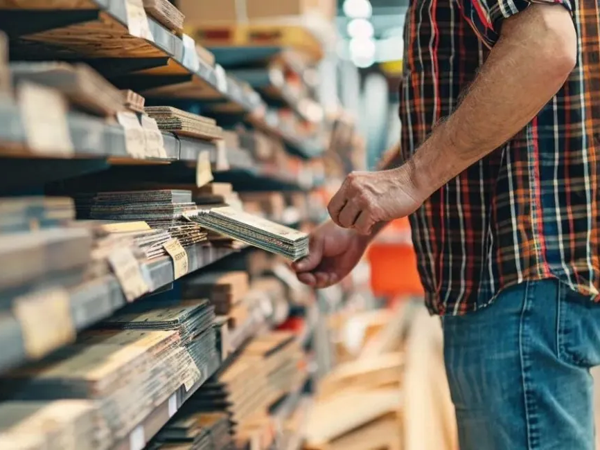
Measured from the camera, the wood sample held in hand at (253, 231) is 67 inches away.
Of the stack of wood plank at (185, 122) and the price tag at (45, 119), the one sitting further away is the stack of wood plank.
